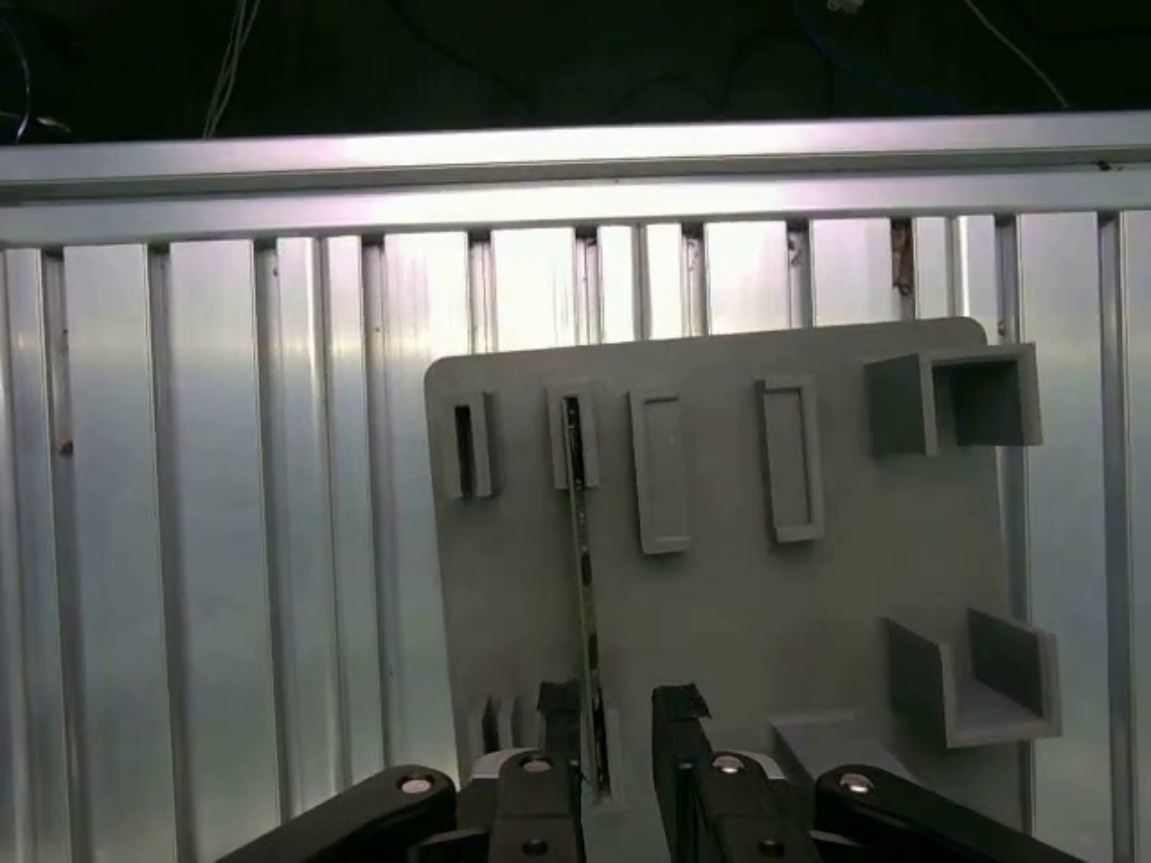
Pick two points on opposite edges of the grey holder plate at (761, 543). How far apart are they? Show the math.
Real size ≈ 20.6 cm
Edge pixels: (446, 617), (1003, 573)
Size in the image = √((1003 - 446)² + (617 - 573)²) = 559 px
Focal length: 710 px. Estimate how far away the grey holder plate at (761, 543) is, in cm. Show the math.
Distance from the camera = focal length × real size / size in the image = 710 × 20.6 / 559 = 26.2 cm
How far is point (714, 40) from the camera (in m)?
1.084
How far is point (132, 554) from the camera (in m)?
0.264
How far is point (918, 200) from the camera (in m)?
0.266
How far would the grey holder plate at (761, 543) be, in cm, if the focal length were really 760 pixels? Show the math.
Distance from the camera = focal length × real size / size in the image = 760 × 20.6 / 559 = 28.0 cm
